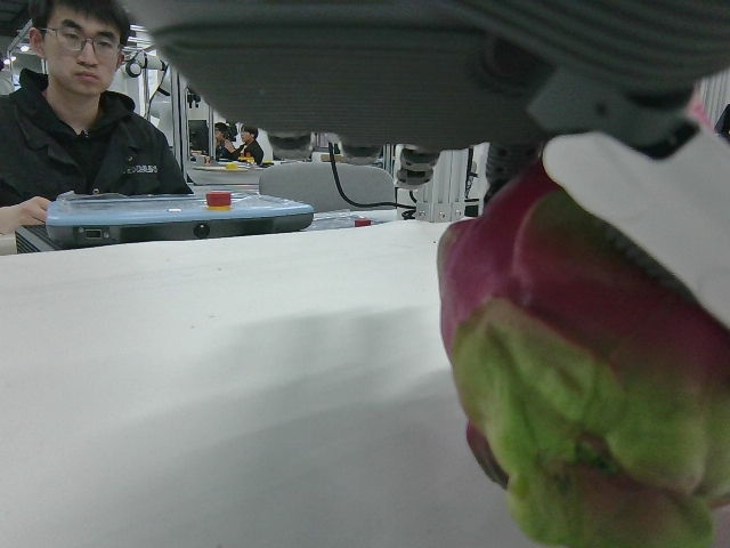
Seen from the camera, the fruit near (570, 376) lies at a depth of 0.089 m.
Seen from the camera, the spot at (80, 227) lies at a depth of 0.540 m.
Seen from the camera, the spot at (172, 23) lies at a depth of 0.077 m.
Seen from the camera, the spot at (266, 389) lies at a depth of 0.211 m.
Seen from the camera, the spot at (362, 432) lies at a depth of 0.183 m.
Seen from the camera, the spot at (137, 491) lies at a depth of 0.148 m.
